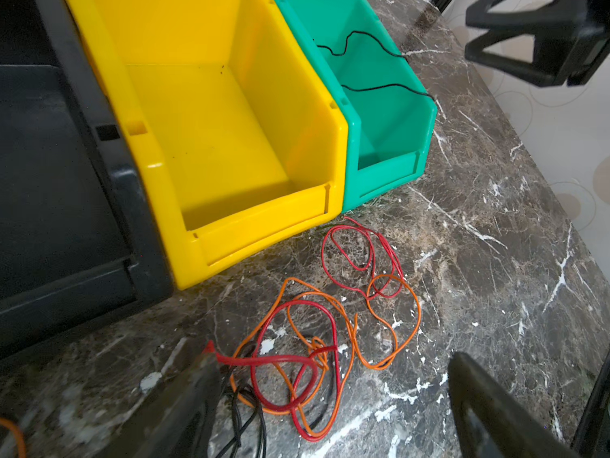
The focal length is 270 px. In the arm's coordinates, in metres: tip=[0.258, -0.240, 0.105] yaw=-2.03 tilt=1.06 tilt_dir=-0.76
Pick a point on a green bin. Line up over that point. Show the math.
Green bin: pixel (386, 173)
Spot straight below the gripper: (258, 376)
Gap right in the image ≈ 0.085 m
Gap up in the image ≈ 0.149 m
Image right, in the arm's axes = (cos(yaw), sin(yaw)) = (cos(-2.03), sin(-2.03)) = (-0.443, -0.896)
Image up, in the arm's axes = (-sin(yaw), cos(yaw)) = (0.896, -0.443)
Move = gap right × image right + gap up × image up = 0.085 × (-0.443, -0.896) + 0.149 × (0.896, -0.443) = (0.096, -0.142) m
Goal = tip + move = (0.258, -0.240) + (0.096, -0.142) = (0.354, -0.382) m
Distance to move = √(0.096² + (-0.142)²) = 0.171 m
Lined up already (within 0.02 m)? 0.171 ≥ 0.02, so no
